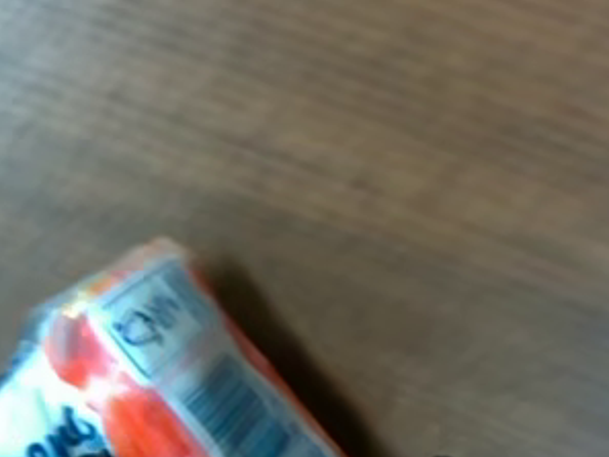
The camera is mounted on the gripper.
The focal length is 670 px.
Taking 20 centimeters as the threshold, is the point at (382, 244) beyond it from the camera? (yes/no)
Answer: no
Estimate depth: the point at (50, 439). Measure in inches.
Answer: approx. 3.3 inches
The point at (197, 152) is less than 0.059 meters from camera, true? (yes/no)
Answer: no
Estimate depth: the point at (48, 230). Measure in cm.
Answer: approx. 11.1 centimeters
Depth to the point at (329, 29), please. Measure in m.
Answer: approx. 0.108 meters
